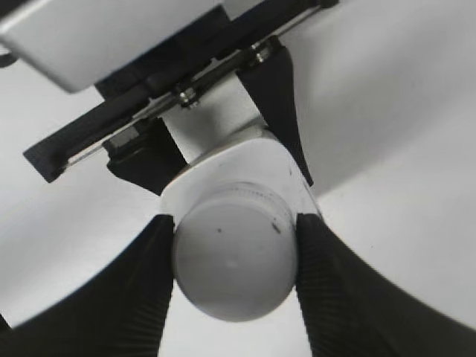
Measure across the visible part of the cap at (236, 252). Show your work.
Physical size ≈ 3.6 cm
Edge pixels: (173, 252), (296, 252)
Size in the image = 296 − 173 = 123 px
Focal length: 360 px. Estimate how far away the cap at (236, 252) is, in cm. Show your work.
Depth = focal length × physical size / size in the image = 360 × 3.6 / 123 = 10.5 cm
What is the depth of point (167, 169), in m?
0.16
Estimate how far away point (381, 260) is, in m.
0.23
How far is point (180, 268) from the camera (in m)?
0.11
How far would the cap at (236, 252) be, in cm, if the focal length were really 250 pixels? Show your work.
Depth = focal length × physical size / size in the image = 250 × 3.6 / 123 = 7.3 cm
